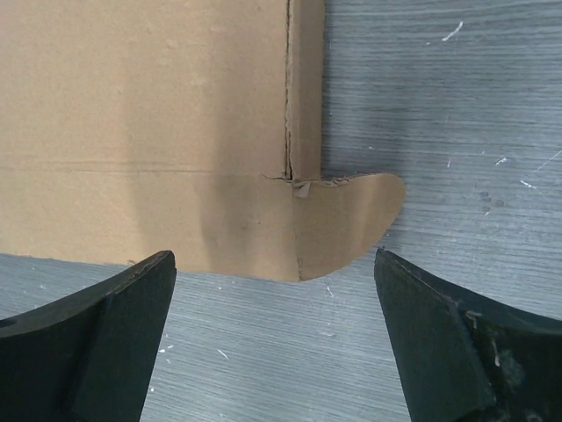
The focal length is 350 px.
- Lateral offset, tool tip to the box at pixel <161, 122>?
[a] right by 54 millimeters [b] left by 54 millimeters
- [b] left by 54 millimeters
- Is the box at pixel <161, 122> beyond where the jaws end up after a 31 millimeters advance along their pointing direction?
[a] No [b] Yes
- [b] Yes
